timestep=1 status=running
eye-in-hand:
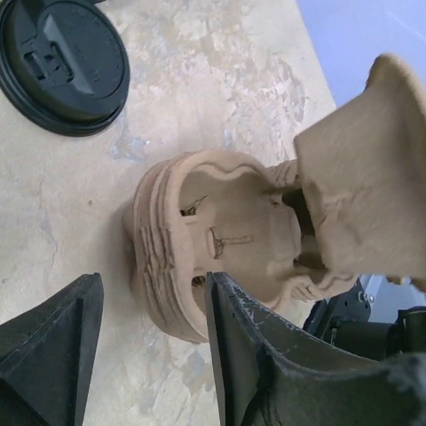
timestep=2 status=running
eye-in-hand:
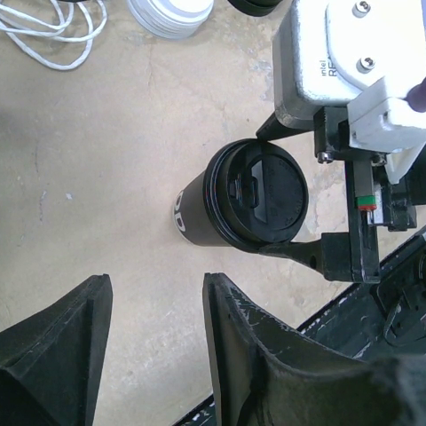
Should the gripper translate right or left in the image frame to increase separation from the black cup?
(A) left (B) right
(A) left
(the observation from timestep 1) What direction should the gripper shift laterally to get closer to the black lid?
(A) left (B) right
(A) left
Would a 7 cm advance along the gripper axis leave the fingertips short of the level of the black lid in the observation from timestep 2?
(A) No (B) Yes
(B) Yes
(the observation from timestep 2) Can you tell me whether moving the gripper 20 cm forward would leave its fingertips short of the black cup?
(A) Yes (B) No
(B) No
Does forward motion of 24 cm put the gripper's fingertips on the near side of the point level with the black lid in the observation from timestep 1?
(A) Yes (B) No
(B) No
